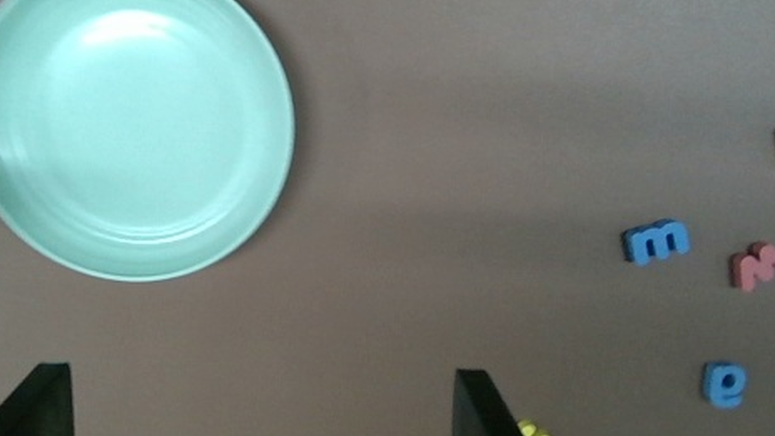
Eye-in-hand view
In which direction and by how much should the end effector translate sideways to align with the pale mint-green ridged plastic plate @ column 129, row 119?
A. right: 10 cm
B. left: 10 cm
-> B
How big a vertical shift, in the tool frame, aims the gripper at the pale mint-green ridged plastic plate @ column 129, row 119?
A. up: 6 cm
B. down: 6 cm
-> A
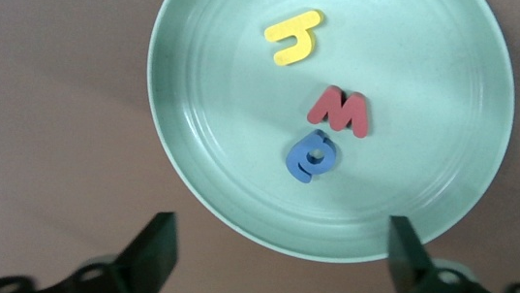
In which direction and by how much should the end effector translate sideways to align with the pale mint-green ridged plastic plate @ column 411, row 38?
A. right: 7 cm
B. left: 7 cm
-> A
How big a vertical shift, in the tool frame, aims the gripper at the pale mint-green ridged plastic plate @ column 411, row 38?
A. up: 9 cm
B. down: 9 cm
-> A
